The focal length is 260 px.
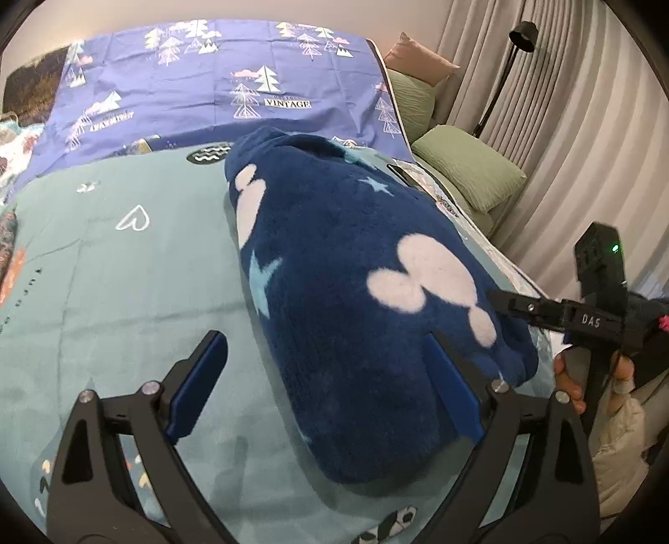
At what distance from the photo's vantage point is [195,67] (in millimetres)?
630

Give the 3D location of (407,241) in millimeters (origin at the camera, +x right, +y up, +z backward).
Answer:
(49, 14, -149)

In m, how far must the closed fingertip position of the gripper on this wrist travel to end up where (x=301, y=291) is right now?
0.026

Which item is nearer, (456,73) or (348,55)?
(348,55)

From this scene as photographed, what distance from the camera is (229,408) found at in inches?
5.36

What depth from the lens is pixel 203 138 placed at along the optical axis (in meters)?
0.549

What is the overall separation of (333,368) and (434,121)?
5.095 ft

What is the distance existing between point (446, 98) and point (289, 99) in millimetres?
990

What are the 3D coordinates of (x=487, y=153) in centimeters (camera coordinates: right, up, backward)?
(68.9, 47.6, -86.6)

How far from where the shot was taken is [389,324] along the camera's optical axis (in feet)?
0.391

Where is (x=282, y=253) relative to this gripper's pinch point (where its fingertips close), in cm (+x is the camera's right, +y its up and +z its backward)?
(-2.5, 4.2, -2.2)

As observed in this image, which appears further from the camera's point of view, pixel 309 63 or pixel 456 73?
pixel 456 73

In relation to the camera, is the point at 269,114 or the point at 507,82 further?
the point at 507,82

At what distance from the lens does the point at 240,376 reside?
15.4 cm

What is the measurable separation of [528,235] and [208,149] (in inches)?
49.56

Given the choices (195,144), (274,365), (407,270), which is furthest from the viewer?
(195,144)

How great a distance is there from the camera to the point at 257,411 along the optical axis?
5.48 inches

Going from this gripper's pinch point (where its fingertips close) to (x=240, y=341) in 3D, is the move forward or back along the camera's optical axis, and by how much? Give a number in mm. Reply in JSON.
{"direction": "forward", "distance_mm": 42}

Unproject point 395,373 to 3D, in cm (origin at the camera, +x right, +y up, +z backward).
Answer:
(3.2, -4.9, -10.7)

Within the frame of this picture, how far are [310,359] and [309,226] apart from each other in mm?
78

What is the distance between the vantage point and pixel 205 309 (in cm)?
18.2

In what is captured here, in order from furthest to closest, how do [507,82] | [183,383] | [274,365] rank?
[507,82]
[274,365]
[183,383]

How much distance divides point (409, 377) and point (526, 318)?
123 millimetres

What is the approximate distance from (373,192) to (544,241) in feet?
3.807

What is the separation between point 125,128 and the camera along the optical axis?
0.481 meters

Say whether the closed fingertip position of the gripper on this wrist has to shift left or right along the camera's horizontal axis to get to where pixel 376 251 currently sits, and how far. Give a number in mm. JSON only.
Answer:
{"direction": "right", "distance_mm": 28}

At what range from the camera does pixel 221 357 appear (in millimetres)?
101
